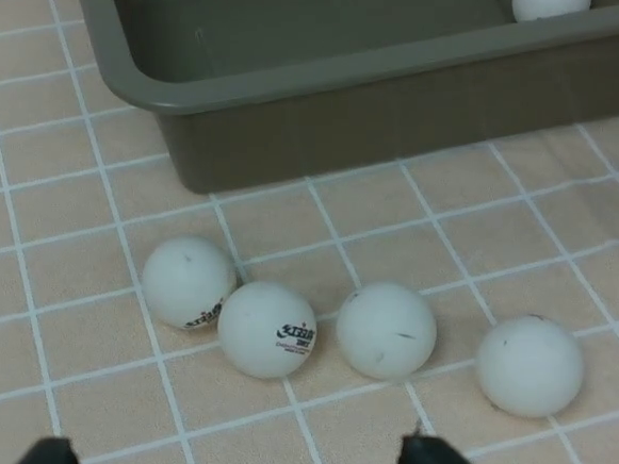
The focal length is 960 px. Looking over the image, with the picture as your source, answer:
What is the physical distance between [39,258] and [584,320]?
24.3 centimetres

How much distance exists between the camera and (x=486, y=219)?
463mm

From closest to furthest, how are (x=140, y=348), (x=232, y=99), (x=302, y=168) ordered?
(x=232, y=99) < (x=140, y=348) < (x=302, y=168)

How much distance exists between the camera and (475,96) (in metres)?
0.449

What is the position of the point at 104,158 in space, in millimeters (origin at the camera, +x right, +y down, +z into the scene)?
(-103, -37, 477)

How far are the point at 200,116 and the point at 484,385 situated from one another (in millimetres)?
158

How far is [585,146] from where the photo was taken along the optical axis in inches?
19.64

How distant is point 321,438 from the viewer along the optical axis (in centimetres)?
38.1

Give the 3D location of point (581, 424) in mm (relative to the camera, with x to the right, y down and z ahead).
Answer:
(108, 77, 394)

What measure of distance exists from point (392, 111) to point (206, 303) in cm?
12.6

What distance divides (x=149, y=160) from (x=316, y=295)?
0.116m

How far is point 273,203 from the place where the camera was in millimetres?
463

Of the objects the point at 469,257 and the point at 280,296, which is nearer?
the point at 280,296

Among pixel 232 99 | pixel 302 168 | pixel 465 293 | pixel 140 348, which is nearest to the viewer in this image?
pixel 232 99

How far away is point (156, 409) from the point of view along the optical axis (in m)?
0.385

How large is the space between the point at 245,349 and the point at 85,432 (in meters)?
0.073

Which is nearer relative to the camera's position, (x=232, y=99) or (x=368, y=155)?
(x=232, y=99)

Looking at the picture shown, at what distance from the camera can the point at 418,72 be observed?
0.399 m

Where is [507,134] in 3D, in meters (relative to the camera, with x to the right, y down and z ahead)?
(0.098, -0.048, 0.495)

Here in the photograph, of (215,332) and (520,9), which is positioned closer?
(215,332)

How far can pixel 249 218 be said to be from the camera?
456mm

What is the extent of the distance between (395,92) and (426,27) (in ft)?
0.461

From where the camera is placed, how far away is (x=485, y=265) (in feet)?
1.461
